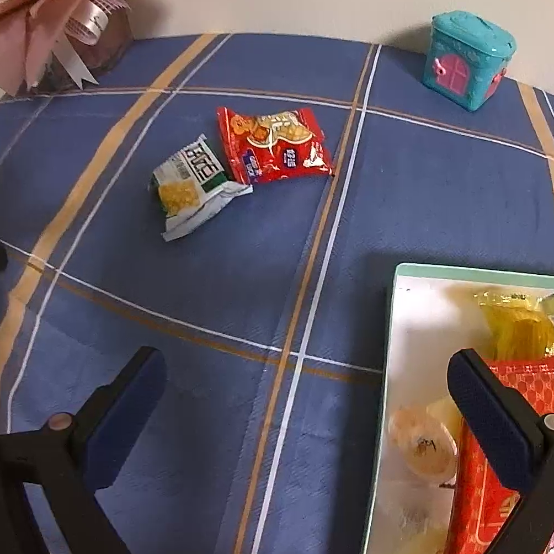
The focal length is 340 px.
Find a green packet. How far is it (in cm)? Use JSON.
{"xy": [195, 187], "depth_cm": 22.5}
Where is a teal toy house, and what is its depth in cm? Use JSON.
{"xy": [467, 60], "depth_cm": 26.1}
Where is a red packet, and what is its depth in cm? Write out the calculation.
Pixel: (275, 145)
Edges: (271, 114), (279, 179)
Size in the image = sqrt((279 - 271)**2 + (179 - 114)**2) = 65 px
Real size ~ 4.8 cm
Distance = focal length * real size / size in the image = 340 * 4.8 / 65 = 25.1 cm
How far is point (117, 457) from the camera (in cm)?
6.5
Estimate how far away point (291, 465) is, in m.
0.16
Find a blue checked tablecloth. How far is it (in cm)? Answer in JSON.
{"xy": [436, 192], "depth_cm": 24.7}
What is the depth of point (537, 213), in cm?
23.8
